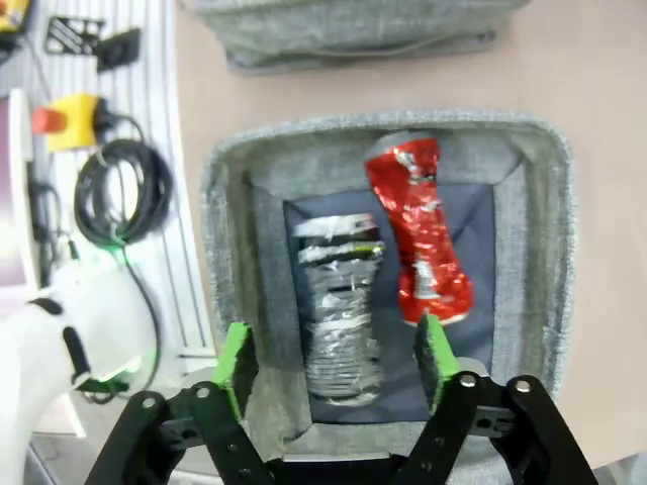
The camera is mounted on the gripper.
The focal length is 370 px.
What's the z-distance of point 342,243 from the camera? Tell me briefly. Along the camera's viewing axis, point 342,243 is 23 centimetres out.
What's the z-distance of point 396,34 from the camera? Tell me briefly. Along the camera's viewing axis, point 396,34 is 20 centimetres out.
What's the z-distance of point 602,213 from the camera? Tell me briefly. Along the camera's viewing axis, point 602,213 is 25 centimetres out.
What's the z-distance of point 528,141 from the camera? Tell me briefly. Along the camera's viewing axis, point 528,141 is 21 centimetres out.
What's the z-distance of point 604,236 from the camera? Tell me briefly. Along the camera's viewing axis, point 604,236 is 25 centimetres out.
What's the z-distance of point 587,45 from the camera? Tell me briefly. Along the camera's viewing axis, point 587,45 is 22 centimetres out.
